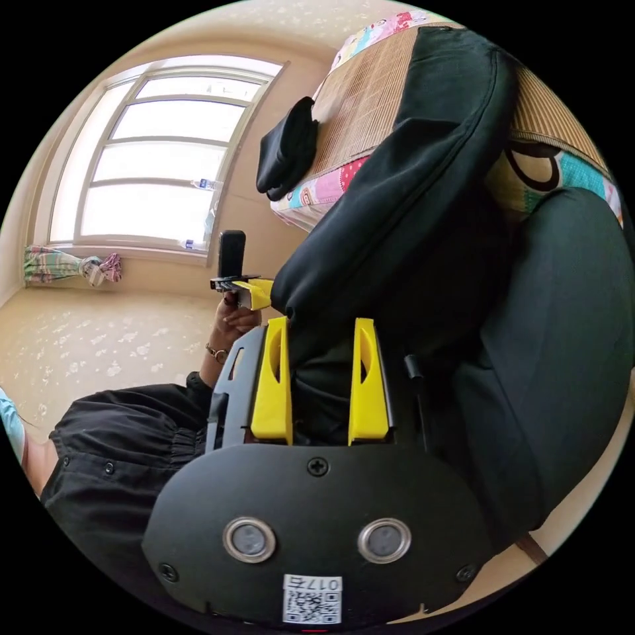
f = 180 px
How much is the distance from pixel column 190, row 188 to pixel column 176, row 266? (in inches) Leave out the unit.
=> 23.5
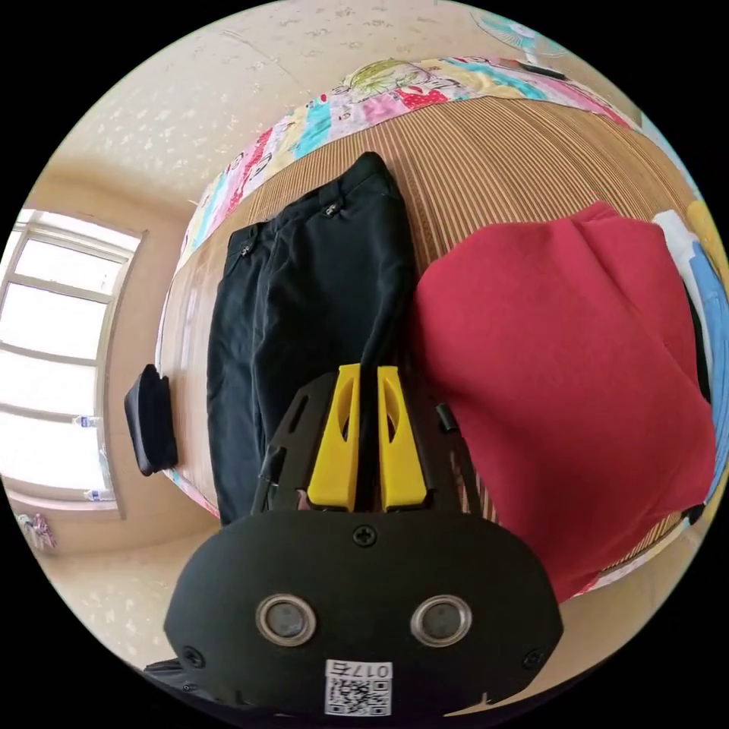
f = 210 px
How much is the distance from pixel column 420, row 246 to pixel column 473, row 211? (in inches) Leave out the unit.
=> 2.9
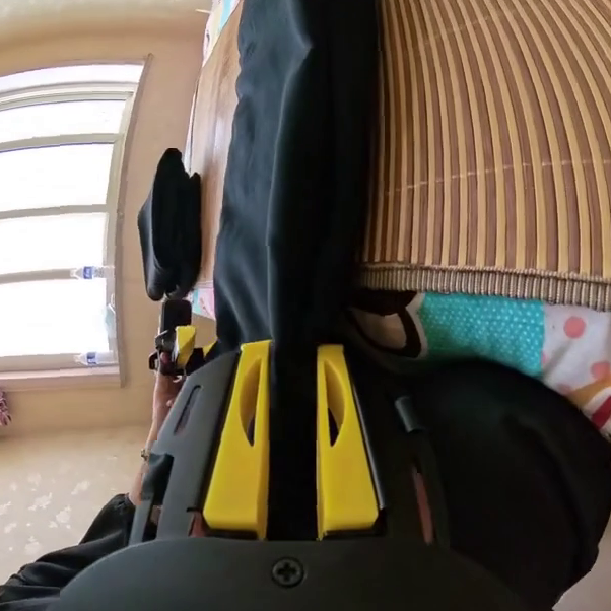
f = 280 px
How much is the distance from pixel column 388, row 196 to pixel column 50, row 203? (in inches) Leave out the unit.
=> 71.8
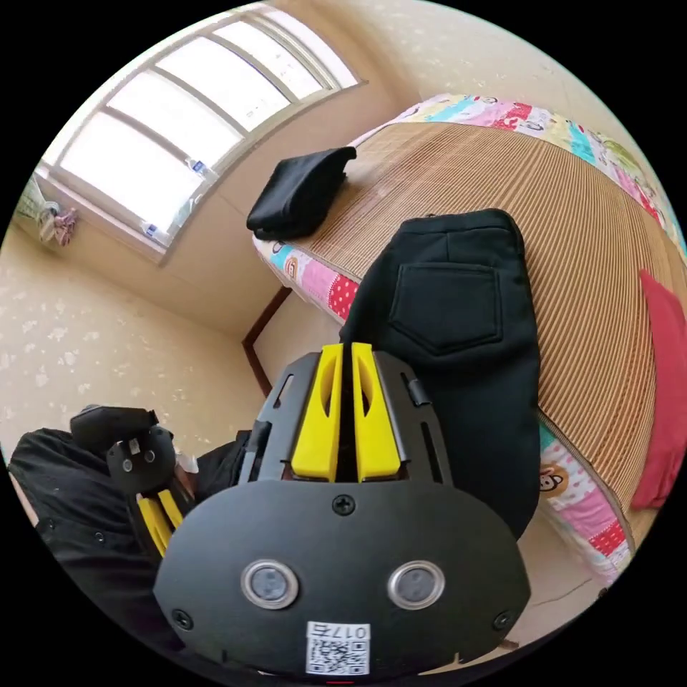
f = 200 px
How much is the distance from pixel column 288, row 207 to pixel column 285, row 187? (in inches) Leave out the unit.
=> 4.4
